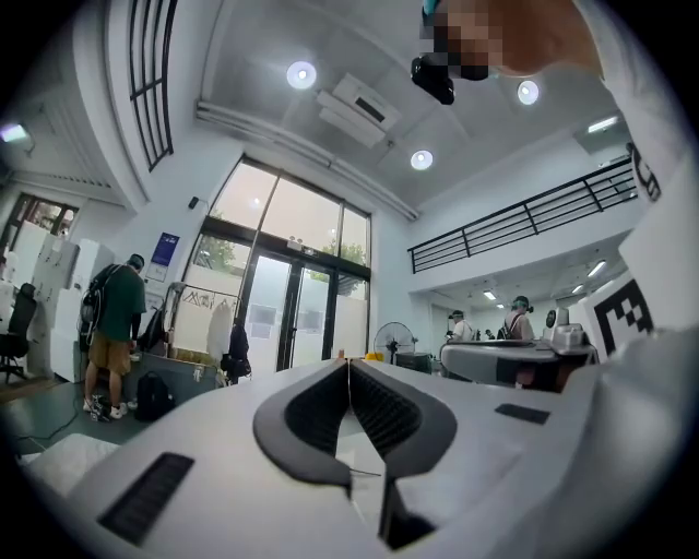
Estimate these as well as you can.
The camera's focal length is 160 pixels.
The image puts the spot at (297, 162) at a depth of 2.96m.
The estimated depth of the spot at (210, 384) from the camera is 1.25m.
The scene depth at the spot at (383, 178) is 4.34m.
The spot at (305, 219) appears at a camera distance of 3.25m.
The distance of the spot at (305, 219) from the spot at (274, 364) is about 2.75m.
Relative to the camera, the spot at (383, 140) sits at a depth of 3.26m.
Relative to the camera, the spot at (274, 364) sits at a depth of 2.31m.
